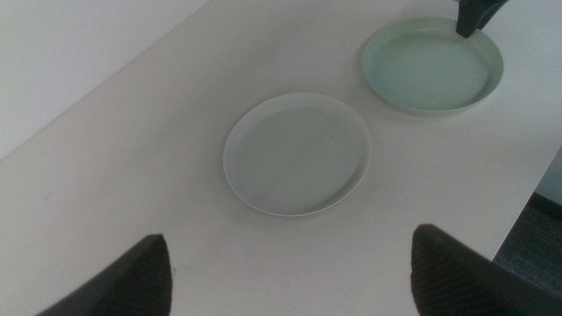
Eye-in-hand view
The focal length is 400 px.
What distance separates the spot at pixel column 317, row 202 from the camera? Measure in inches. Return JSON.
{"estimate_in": 19.0}
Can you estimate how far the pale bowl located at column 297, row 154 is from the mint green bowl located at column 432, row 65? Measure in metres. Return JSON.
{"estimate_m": 0.246}
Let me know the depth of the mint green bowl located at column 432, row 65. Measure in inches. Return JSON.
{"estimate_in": 23.1}
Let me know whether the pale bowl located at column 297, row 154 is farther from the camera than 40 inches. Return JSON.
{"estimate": false}
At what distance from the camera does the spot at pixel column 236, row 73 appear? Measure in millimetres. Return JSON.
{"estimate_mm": 653}
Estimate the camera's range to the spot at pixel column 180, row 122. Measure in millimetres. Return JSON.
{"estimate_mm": 607}
